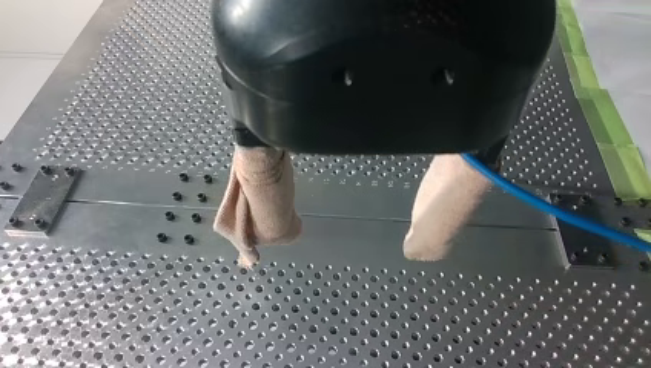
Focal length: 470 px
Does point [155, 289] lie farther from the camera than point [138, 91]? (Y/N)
N
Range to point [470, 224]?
540 mm
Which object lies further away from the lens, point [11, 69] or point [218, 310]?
point [11, 69]
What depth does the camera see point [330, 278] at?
493 mm
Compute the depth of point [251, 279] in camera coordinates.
495 mm
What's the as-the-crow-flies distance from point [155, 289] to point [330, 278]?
182 mm
